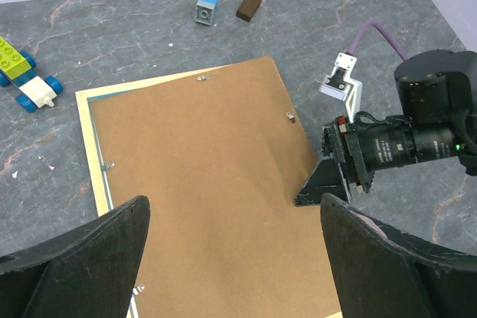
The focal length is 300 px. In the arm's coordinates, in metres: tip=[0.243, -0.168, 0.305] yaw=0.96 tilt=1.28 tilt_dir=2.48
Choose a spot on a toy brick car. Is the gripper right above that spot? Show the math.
Toy brick car: at (14, 61)
Going straight down, the gripper lands at: (204, 256)
Error right in the image ≈ -0.272 m
Error up in the image ≈ 0.246 m
Image right, in the arm's axes = (cos(yaw), sin(yaw)) = (cos(0.96), sin(0.96)) = (0.574, 0.819)
Image up, in the arm's axes = (-sin(yaw), cos(yaw)) = (-0.819, 0.574)
Move = error right * image right + error up * image up = -0.272 * (0.574, 0.819) + 0.246 * (-0.819, 0.574) = (-0.358, -0.082) m
New position = tip + move = (0.243, -0.168) + (-0.358, -0.082) = (-0.115, -0.250) m
Length of the move = sqrt((-0.358)^2 + (-0.082)^2) = 0.367 m
Lined up (within 0.02 m)? 0.367 >= 0.02, so no
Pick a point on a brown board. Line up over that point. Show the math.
Brown board: at (203, 143)
Going straight down, the gripper lands at: (204, 256)
Error right in the image ≈ -0.008 m
Error up in the image ≈ 0.163 m
Image right, in the arm's axes = (cos(yaw), sin(yaw)) = (cos(0.96), sin(0.96)) = (0.574, 0.819)
Image up, in the arm's axes = (-sin(yaw), cos(yaw)) = (-0.819, 0.574)
Move = error right * image right + error up * image up = -0.008 * (0.574, 0.819) + 0.163 * (-0.819, 0.574) = (-0.138, 0.087) m
New position = tip + move = (0.243, -0.168) + (-0.138, 0.087) = (0.105, -0.081) m
Length of the move = sqrt((-0.138)^2 + 0.087^2) = 0.163 m
Lined up before the move (within 0.02 m)? 0.163 >= 0.02, so no
